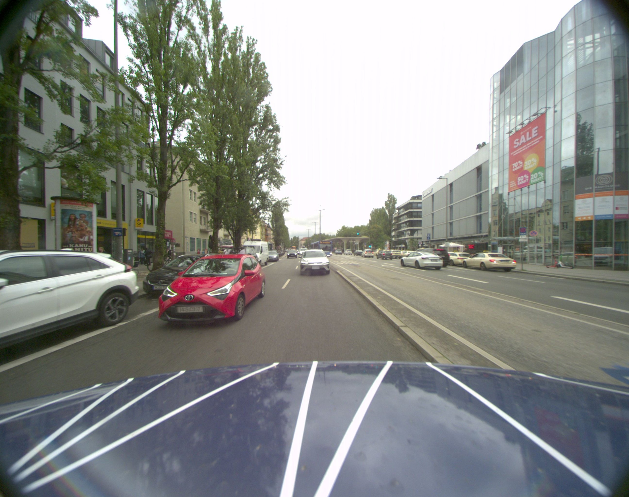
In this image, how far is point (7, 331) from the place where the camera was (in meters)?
3.13

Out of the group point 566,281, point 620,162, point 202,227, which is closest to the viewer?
point 566,281

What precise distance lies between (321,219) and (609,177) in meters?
59.2

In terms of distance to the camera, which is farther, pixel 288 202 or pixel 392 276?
pixel 288 202

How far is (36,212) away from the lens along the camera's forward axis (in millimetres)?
13887

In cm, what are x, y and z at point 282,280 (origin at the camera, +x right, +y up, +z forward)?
(-187, -161, 1223)

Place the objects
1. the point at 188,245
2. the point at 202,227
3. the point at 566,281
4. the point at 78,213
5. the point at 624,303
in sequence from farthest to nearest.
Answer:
the point at 202,227 → the point at 188,245 → the point at 566,281 → the point at 78,213 → the point at 624,303

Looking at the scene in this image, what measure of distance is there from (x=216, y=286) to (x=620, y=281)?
19.3 m

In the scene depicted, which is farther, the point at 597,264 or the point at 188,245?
the point at 188,245

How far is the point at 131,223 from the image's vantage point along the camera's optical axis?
72.4ft

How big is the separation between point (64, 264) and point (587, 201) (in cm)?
3158

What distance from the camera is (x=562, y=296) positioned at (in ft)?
25.5

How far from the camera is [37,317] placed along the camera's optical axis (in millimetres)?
3479

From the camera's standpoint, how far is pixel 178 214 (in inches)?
1435

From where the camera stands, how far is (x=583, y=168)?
21.5 metres

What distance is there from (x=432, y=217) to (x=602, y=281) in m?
58.7

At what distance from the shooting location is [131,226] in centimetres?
2204

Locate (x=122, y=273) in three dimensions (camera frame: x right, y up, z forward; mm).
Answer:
(-4574, -526, 5231)

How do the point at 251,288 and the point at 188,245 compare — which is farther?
the point at 188,245

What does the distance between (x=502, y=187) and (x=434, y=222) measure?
38874 millimetres

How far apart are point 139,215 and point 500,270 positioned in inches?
1438

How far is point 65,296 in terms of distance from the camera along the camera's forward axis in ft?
12.8

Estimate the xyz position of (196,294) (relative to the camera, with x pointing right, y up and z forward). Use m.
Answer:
(-2.40, -0.88, 4.47)
